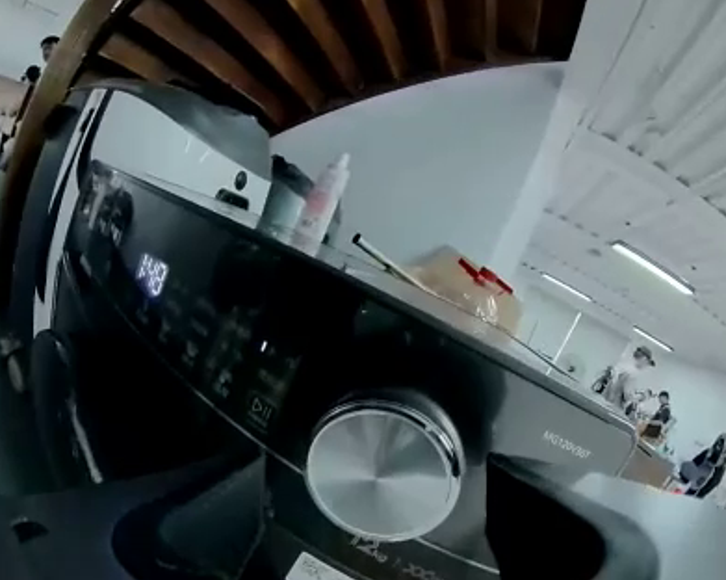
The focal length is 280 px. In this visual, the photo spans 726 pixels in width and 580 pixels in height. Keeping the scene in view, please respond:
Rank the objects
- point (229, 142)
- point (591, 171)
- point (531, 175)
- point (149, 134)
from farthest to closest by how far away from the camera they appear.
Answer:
point (591, 171) > point (531, 175) > point (229, 142) > point (149, 134)

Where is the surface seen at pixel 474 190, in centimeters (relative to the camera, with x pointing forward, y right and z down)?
(149.9, 62.5, -57.0)

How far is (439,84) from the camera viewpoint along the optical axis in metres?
1.489

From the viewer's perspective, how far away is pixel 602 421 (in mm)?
90

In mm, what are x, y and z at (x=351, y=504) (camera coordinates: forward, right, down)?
(94, -5, 86)

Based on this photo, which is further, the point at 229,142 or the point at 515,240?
the point at 515,240

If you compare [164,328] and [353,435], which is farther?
[164,328]

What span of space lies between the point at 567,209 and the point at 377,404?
415.0 cm

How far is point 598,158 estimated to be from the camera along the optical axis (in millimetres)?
1774

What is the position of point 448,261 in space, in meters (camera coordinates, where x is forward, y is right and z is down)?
(1.461, 0.454, -0.157)

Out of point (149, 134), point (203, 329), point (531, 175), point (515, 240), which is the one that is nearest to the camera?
point (203, 329)

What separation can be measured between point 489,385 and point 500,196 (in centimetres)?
164.2

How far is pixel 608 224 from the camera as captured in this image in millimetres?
2775

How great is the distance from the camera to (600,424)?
0.090 meters

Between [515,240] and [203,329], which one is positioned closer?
[203,329]

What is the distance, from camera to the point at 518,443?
97mm

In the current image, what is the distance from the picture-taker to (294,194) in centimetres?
114.2

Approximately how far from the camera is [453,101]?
1480 mm

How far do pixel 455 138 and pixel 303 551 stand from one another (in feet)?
5.957

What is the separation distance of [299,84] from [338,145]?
44.0 cm

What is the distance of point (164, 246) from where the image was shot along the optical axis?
157mm

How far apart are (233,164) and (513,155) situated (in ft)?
4.857

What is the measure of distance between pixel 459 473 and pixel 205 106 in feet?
2.601
